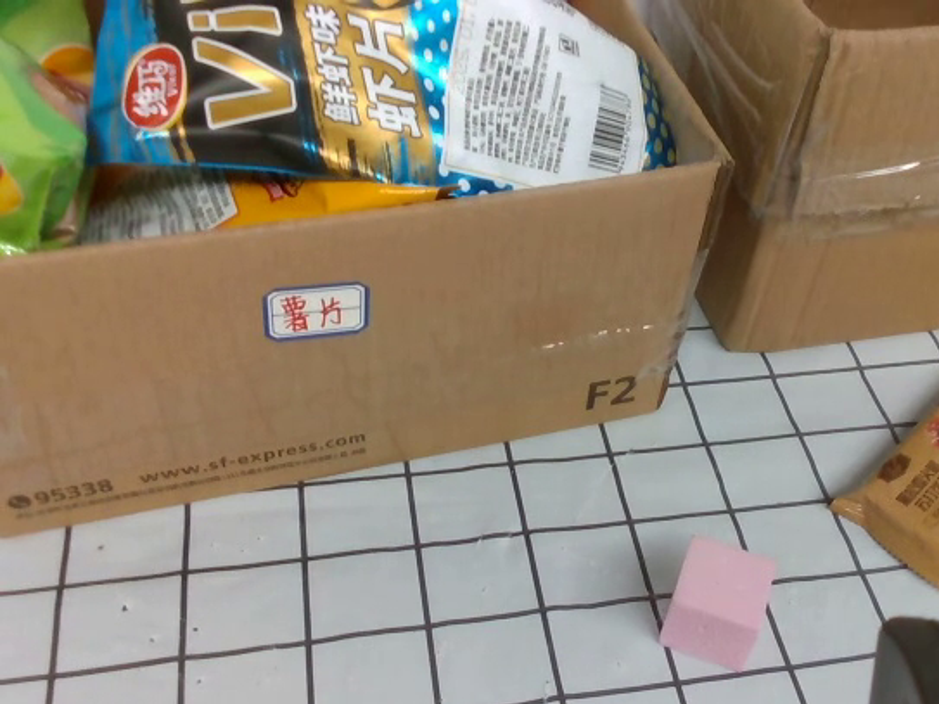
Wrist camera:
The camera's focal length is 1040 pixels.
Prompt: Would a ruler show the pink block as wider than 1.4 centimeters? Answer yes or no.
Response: Yes.

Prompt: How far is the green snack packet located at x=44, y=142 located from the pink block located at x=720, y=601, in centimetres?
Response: Around 27.8 centimeters, point to point.

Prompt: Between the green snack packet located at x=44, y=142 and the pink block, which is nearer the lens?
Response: The green snack packet is nearer the lens.

